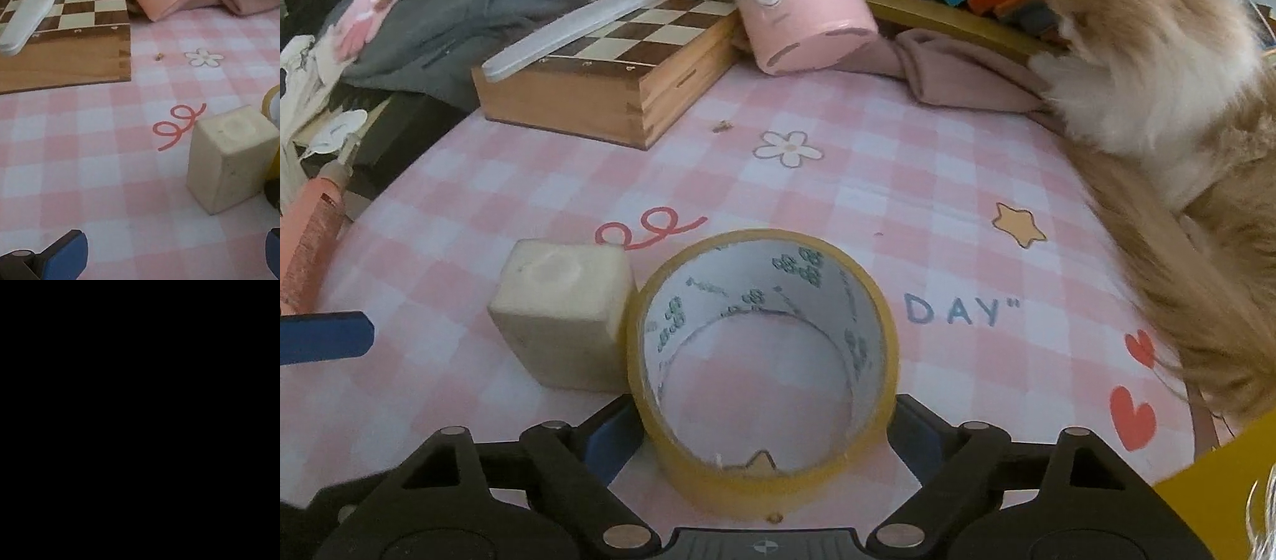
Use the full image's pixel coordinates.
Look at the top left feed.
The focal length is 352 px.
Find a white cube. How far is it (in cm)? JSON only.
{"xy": [230, 164], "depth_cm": 17.5}
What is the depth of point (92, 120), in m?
0.256
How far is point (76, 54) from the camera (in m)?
0.267
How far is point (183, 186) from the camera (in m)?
0.218
